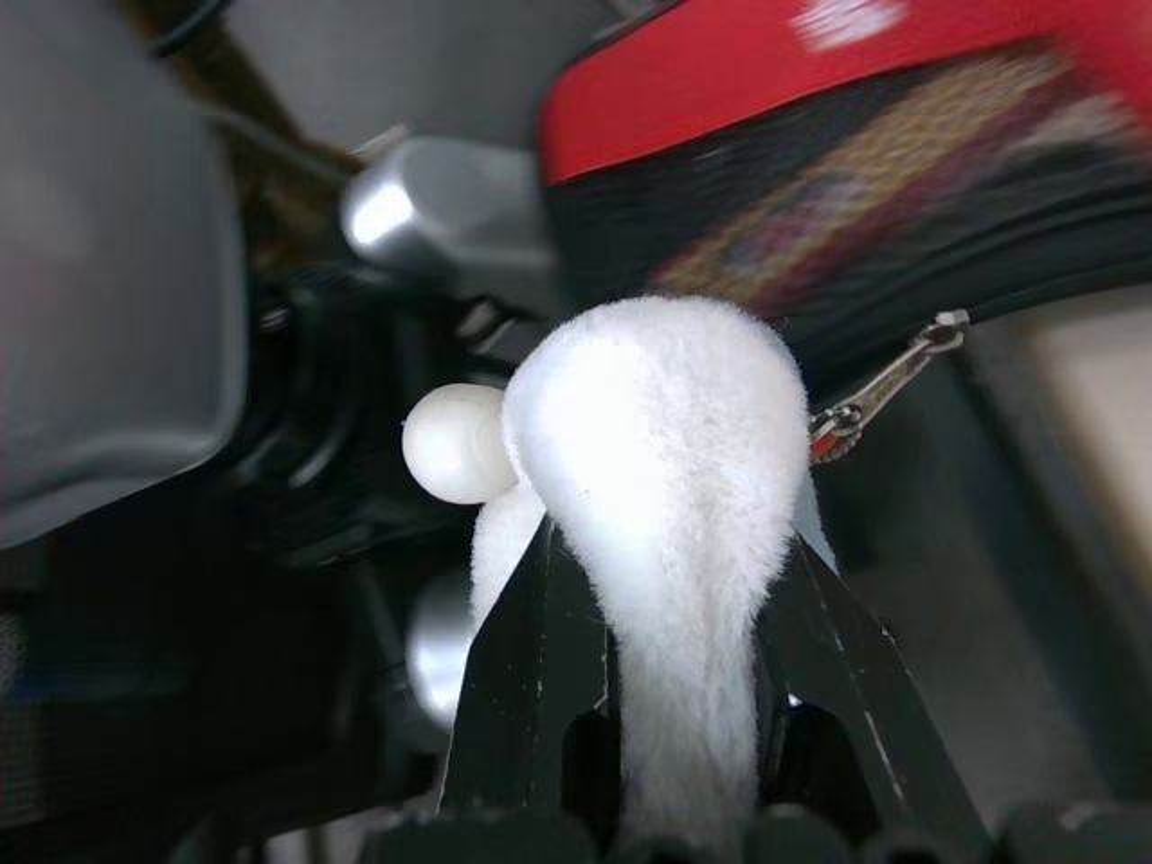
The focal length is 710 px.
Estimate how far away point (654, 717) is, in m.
0.06
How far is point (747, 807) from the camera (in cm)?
6.3
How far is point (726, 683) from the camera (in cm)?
6.4
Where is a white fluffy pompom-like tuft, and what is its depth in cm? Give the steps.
Pixel: (657, 450)
Edge pixels: (562, 324), (755, 770)
Size in the image = √((755 − 562)² + (770 − 324)²) = 486 px
Actual size ≈ 4.9 cm
Depth = focal length × actual size / size in the image = 710 × 4.9 / 486 = 7.2 cm
